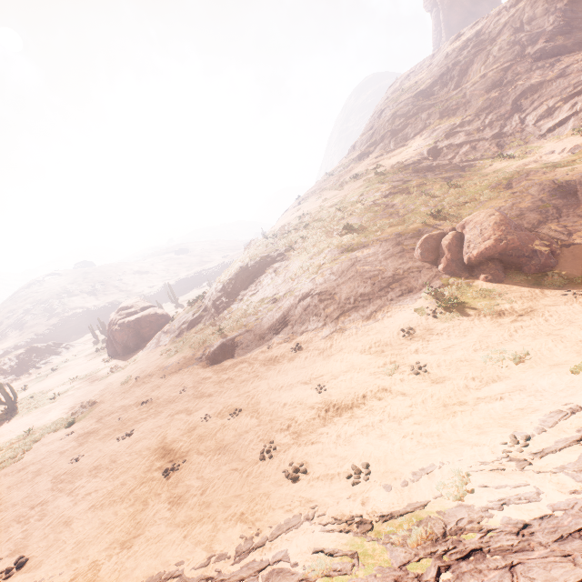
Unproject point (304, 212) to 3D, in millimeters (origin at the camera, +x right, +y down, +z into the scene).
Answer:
(1319, -7869, 29109)

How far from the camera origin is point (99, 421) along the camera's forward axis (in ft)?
52.3

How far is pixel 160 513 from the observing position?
8.24 metres

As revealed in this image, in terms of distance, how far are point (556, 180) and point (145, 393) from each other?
86.8 ft

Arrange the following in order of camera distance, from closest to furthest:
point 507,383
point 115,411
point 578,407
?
point 578,407, point 507,383, point 115,411

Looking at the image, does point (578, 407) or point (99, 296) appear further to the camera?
point (99, 296)

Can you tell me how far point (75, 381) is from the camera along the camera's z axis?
27.2m

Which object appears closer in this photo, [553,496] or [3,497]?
[553,496]

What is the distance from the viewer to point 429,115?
33.5 meters

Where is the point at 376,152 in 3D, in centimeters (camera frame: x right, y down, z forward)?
(1047, -1708, 3584)

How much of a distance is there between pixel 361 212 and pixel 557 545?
21.2 metres

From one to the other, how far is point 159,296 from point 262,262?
2317 inches

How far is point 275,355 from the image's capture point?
51.0 feet

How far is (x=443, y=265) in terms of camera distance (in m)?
14.7

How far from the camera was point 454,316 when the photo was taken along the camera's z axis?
40.6ft

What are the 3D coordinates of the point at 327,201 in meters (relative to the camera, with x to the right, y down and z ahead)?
(3.58, -8.71, 28.30)

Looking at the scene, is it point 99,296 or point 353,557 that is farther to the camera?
point 99,296

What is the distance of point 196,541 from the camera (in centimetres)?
662

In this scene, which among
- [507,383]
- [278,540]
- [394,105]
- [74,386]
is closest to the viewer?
[278,540]

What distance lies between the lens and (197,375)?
16.9m

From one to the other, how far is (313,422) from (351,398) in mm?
1565

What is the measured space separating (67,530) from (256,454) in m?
6.20

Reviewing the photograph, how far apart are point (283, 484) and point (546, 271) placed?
44.7 feet
